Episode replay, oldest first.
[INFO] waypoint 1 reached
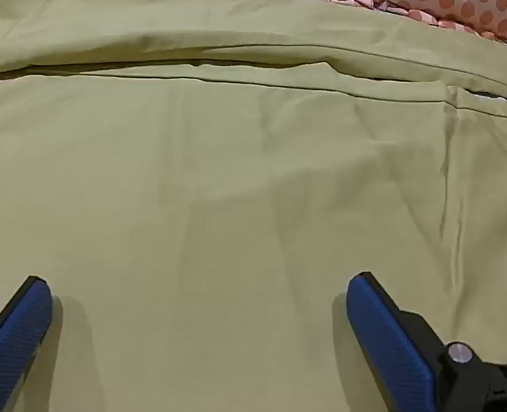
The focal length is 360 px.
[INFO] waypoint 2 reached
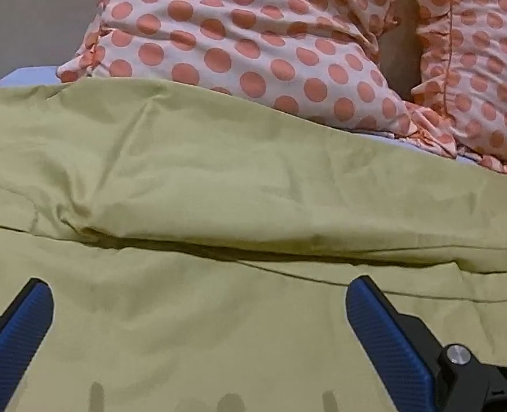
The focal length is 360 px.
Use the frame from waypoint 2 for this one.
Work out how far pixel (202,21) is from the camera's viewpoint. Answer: 35.7 centimetres
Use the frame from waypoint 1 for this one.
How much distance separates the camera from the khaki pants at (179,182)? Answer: 14.9 centimetres
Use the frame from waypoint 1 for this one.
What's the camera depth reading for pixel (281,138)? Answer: 17.5 centimetres
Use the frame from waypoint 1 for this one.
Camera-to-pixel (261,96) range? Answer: 20.1 centimetres
